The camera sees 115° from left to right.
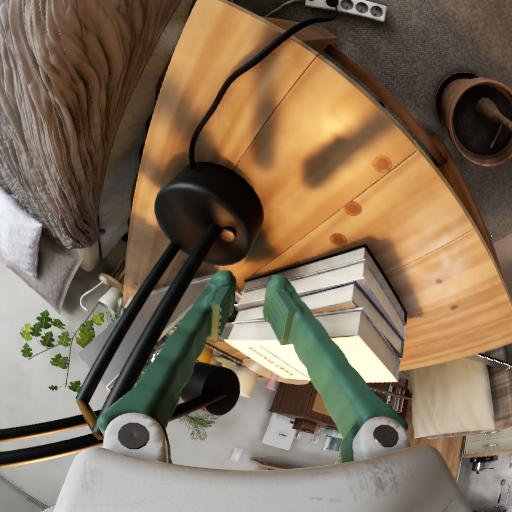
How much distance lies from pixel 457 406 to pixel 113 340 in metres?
0.95

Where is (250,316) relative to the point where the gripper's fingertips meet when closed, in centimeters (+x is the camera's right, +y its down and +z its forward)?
(-0.3, 5.0, 14.2)

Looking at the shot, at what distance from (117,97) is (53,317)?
5.354 ft

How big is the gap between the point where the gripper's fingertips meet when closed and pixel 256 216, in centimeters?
9.3

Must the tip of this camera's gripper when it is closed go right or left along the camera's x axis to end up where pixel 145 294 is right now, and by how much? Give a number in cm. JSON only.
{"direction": "left", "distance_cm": 10.0}

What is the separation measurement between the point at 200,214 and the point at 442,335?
38.1 cm

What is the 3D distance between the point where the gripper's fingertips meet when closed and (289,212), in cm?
10.6

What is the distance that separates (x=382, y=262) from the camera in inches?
9.83

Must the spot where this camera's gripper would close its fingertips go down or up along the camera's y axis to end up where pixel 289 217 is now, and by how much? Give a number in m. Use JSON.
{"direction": "up", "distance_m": 0.065}

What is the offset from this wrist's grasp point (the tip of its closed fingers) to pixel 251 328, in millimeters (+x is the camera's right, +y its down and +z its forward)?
(-1, 60, 123)

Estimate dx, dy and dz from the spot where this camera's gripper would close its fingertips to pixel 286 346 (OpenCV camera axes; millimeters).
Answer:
(36, 68, 80)

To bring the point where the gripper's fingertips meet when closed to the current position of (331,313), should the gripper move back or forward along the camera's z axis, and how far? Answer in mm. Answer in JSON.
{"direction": "forward", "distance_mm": 51}

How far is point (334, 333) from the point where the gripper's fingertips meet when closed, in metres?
0.09

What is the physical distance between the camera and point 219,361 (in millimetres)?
784

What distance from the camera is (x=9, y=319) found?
47.77 inches

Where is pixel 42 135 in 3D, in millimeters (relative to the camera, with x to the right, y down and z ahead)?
(-689, -389, 554)

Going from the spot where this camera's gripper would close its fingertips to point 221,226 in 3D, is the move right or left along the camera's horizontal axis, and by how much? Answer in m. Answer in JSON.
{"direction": "left", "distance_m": 0.026}

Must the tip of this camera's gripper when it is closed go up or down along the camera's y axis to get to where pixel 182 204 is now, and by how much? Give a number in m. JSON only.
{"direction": "up", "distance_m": 0.072}

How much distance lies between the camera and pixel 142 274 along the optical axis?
0.51 metres

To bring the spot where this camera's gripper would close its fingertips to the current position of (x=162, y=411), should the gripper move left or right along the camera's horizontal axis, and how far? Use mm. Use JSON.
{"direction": "left", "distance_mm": 28}
